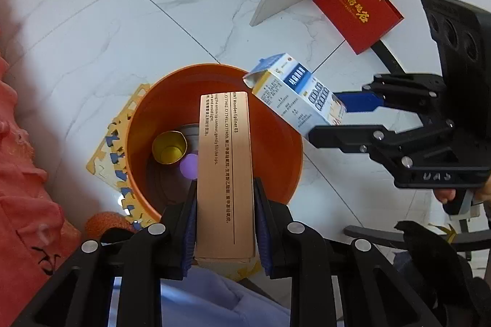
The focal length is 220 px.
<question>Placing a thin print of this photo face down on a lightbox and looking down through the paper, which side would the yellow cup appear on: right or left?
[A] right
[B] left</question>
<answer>A</answer>
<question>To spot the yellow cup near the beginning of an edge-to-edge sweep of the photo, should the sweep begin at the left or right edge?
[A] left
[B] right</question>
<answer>A</answer>
